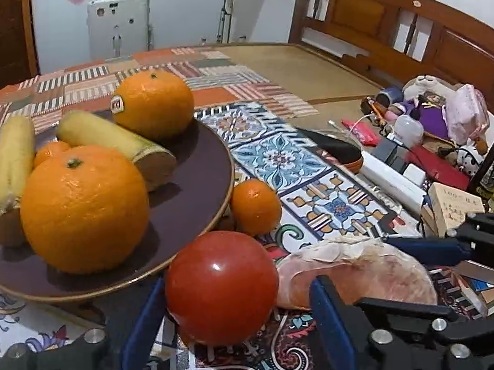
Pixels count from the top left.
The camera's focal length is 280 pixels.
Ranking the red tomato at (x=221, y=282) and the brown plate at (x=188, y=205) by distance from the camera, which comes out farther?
brown plate

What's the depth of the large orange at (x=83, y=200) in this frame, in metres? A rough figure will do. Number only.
0.10

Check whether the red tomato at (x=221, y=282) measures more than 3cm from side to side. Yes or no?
yes

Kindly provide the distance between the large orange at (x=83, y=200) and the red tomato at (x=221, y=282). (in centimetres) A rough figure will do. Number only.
6

